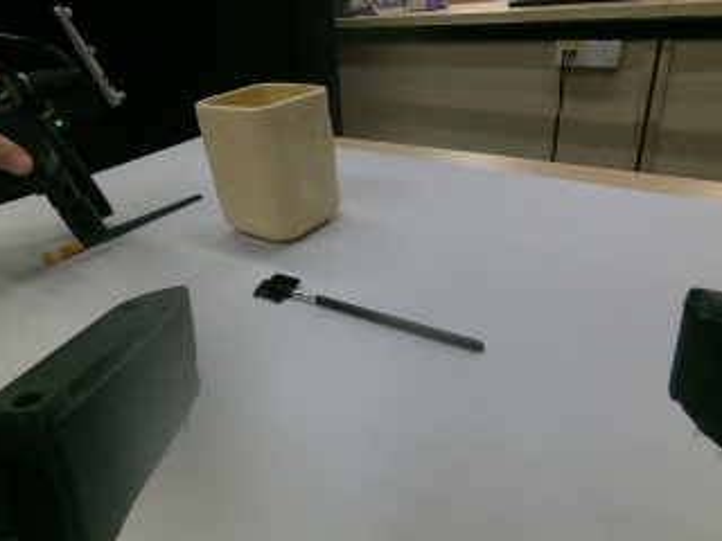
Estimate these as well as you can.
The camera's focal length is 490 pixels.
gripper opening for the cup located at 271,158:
10 cm
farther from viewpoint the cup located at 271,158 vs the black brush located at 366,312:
the cup
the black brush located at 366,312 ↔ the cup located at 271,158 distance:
14 cm
